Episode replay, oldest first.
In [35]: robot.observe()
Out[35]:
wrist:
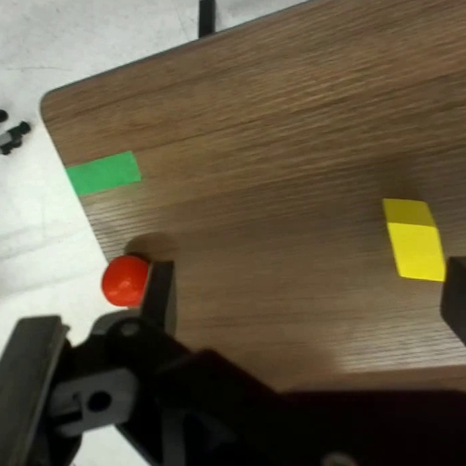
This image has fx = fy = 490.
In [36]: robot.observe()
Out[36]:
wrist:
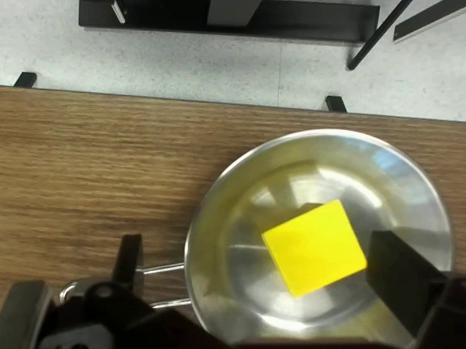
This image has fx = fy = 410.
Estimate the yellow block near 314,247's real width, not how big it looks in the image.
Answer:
42 mm
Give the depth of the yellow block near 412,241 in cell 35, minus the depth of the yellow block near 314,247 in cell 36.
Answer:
91 mm
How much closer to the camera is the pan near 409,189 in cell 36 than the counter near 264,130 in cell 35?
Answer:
115 mm
